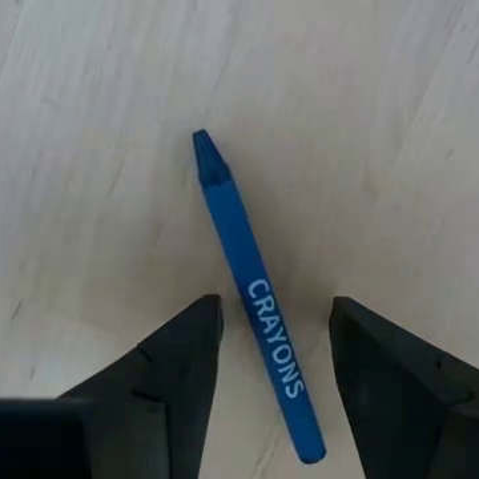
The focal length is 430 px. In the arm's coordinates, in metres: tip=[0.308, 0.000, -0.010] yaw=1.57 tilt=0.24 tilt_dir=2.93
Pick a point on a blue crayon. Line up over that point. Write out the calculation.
Blue crayon: at (224, 201)
Where the gripper would land: (275, 318)
Error right in the image ≈ -0.013 m
Error up in the image ≈ 0.030 m
Image right, in the arm's axes = (cos(yaw), sin(yaw)) = (cos(1.57), sin(1.57)) = (0.001, 1.000)
Image up, in the arm's axes = (-sin(yaw), cos(yaw)) = (-1.000, 0.001)
Move = error right × image right + error up × image up = -0.013 × (0.001, 1.000) + 0.030 × (-1.000, 0.001) = (-0.030, -0.013) m
Goal = tip + move = (0.308, 0.000) + (-0.030, -0.013) = (0.278, -0.013) m
Length of the move = √((-0.030)² + (-0.013)²) = 0.033 m
Lined up before the move (within 0.02 m)? 0.033 ≥ 0.02, so no
